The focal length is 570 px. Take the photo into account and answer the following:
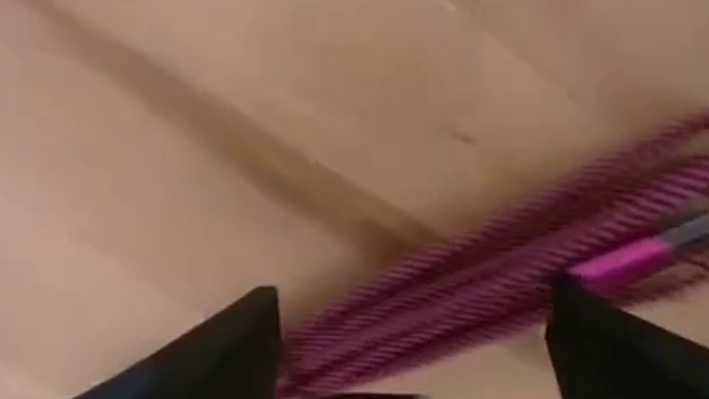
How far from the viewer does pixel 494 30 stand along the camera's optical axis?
11.6cm

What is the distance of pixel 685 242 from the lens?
11.7cm

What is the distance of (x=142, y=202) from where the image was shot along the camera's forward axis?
13.3 centimetres

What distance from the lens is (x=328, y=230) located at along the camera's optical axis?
0.434 feet

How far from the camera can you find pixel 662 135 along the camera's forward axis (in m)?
0.118

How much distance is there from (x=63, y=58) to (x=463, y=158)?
0.089 meters

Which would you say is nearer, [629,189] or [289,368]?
[629,189]

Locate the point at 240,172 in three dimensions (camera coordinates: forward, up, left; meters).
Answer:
(0.129, 0.006, 0.026)

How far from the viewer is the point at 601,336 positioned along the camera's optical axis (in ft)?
0.280

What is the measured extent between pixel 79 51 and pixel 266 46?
0.133ft

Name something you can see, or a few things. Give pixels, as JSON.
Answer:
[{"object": "purple cable", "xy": [547, 266]}]

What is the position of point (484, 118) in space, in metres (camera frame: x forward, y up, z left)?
(0.121, 0.017, -0.028)

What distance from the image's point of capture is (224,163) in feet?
0.422

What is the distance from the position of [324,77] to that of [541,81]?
4.5cm

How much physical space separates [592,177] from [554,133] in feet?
0.040

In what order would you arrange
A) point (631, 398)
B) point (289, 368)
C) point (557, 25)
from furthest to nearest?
1. point (289, 368)
2. point (557, 25)
3. point (631, 398)

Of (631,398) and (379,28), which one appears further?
(379,28)

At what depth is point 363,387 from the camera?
5.76 inches
